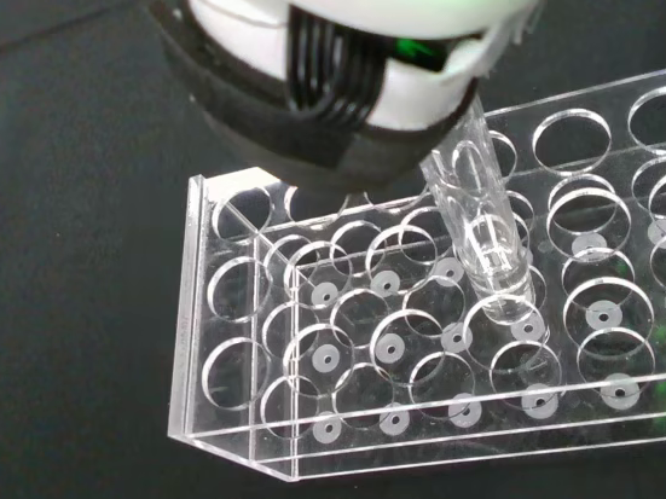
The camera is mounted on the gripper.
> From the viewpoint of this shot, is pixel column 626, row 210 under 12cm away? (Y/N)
N.
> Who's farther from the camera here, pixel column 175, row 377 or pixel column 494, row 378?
Pixel column 494, row 378.
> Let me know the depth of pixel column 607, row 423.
Around 22.7cm.
